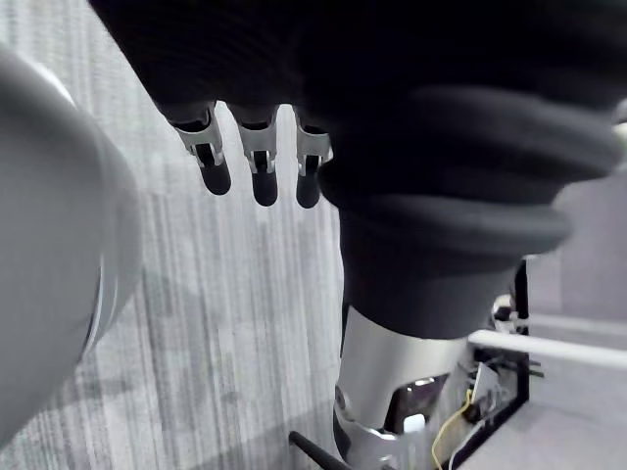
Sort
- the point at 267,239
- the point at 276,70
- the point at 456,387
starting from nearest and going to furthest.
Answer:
the point at 276,70
the point at 267,239
the point at 456,387

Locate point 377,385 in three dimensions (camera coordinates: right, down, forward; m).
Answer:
(0.011, 0.029, 0.061)

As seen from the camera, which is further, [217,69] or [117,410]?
[117,410]

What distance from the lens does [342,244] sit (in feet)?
0.245

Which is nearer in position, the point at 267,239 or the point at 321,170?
the point at 321,170

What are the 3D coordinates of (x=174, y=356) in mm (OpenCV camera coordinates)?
(-292, 224, 586)

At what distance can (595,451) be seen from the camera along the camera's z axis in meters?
1.021

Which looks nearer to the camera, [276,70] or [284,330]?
[276,70]

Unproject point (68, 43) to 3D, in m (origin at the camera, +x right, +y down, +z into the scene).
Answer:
(-0.415, -0.326, 0.476)

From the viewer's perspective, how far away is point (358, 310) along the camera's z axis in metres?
0.074

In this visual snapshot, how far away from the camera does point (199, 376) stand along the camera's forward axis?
2.009 ft

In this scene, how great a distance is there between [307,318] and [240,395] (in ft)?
0.755

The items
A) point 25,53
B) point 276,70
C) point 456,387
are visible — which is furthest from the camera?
point 456,387

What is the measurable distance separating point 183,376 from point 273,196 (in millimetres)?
555

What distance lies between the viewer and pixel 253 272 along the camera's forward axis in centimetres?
68.5

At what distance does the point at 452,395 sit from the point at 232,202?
1088 millimetres

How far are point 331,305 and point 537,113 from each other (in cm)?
79.8

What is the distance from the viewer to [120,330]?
533mm

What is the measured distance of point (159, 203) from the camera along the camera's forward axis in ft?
1.850

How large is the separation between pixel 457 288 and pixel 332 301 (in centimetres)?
77.6

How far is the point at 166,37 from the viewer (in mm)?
60

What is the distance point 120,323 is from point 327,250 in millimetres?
487

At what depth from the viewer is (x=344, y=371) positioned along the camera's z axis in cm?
7.0
